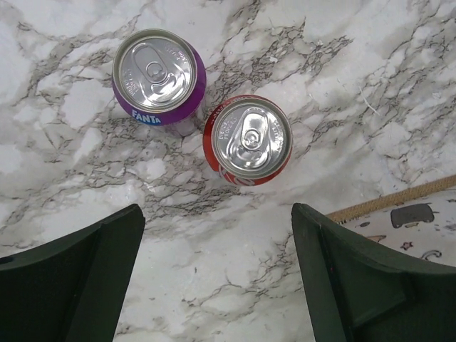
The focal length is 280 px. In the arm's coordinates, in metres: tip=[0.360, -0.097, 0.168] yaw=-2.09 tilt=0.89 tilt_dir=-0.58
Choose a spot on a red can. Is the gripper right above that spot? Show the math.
Red can: pixel (248, 139)
Spot straight below the gripper: (212, 194)
Offset right in the image ≈ 0.022 m
Offset up in the image ≈ 0.042 m
Image right, in the arm's axes = (cos(yaw), sin(yaw)) = (cos(-2.09), sin(-2.09)) = (-0.496, -0.868)
Image up, in the arm's axes = (-sin(yaw), cos(yaw)) = (0.868, -0.496)
Move = offset right × image right + offset up × image up = 0.022 × (-0.496, -0.868) + 0.042 × (0.868, -0.496) = (0.026, -0.040) m
Target = tip + move = (0.360, -0.097) + (0.026, -0.040) = (0.386, -0.137) m
Length of the move = √(0.026² + (-0.040)²) = 0.048 m
Lined up (within 0.02 m)? 0.048 ≥ 0.02, so no
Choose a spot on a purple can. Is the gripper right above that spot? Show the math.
Purple can: pixel (157, 75)
Spot straight below the gripper: (212, 194)
Offset right in the image ≈ -0.038 m
Offset up in the image ≈ 0.083 m
Image right, in the arm's axes = (cos(yaw), sin(yaw)) = (cos(-2.09), sin(-2.09)) = (-0.496, -0.868)
Image up, in the arm's axes = (-sin(yaw), cos(yaw)) = (0.868, -0.496)
Move = offset right × image right + offset up × image up = -0.038 × (-0.496, -0.868) + 0.083 × (0.868, -0.496) = (0.091, -0.008) m
Target = tip + move = (0.360, -0.097) + (0.091, -0.008) = (0.451, -0.105) m
Length of the move = √(0.091² + (-0.008)²) = 0.091 m
Lined up (within 0.02 m)? 0.091 ≥ 0.02, so no
